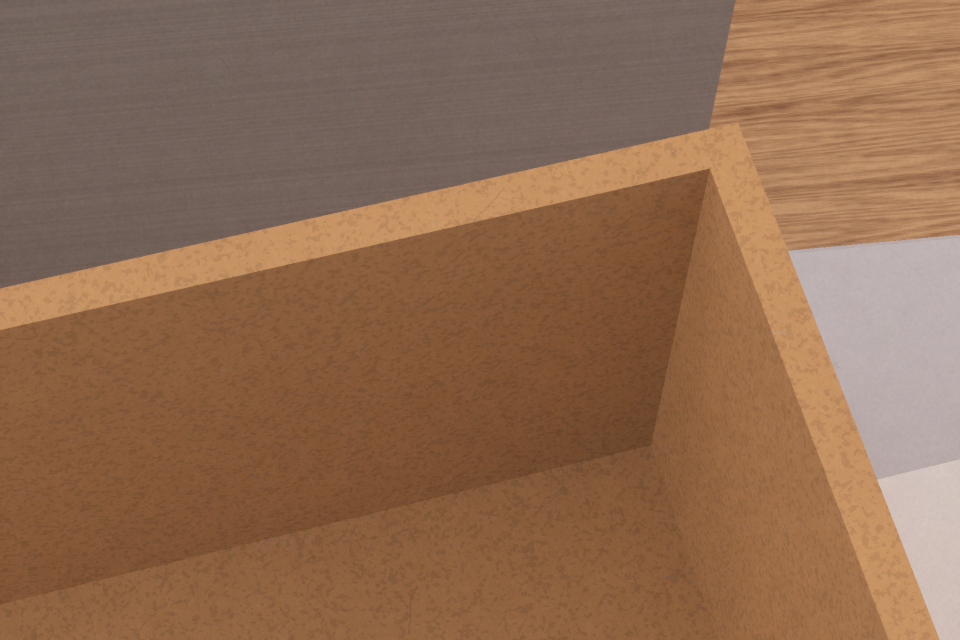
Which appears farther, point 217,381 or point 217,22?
point 217,22

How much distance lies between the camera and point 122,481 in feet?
1.53

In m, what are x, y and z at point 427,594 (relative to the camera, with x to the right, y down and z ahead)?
(-0.011, 0.059, 0.507)

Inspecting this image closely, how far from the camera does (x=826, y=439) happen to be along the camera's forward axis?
15.63 inches

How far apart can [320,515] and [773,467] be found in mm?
121

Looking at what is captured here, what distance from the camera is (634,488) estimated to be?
52.0cm

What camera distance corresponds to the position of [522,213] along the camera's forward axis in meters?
0.42

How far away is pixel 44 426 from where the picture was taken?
0.44m

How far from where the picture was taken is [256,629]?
502mm

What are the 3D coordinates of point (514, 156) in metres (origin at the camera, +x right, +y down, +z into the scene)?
(0.017, -0.079, 1.139)

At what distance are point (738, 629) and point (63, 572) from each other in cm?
14.2

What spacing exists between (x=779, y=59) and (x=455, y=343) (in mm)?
1303

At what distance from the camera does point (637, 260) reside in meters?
0.45

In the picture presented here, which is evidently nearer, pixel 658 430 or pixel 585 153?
pixel 658 430

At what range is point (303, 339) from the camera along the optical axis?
43.6 centimetres

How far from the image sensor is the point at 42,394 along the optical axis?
0.43m

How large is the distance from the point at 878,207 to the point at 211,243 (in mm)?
1298

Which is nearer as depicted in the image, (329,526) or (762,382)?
(762,382)

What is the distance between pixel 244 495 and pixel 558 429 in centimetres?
6.9

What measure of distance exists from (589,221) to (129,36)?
2.039 ft

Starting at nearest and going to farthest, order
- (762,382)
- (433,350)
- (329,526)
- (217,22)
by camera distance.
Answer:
1. (762,382)
2. (433,350)
3. (329,526)
4. (217,22)

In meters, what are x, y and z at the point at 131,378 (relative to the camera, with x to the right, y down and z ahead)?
(-0.064, 0.011, 0.431)

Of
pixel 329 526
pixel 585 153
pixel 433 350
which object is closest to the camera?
pixel 433 350
